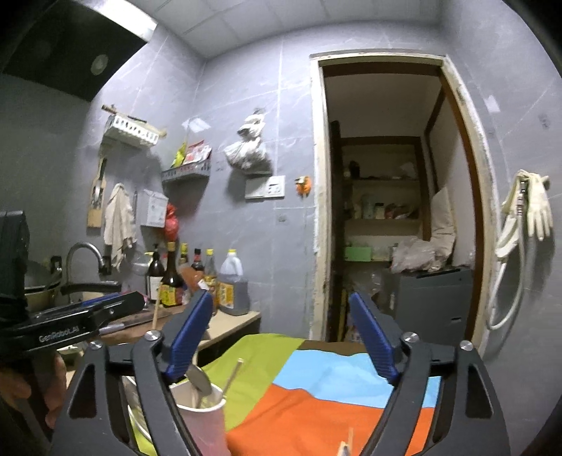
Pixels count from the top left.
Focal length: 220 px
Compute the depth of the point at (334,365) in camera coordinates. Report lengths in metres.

0.390 m

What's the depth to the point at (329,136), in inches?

34.3 in

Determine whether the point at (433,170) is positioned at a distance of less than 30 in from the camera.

no

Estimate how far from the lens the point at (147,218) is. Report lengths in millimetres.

830 mm

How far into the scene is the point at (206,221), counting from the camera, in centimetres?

96.7 cm

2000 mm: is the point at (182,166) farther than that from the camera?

no

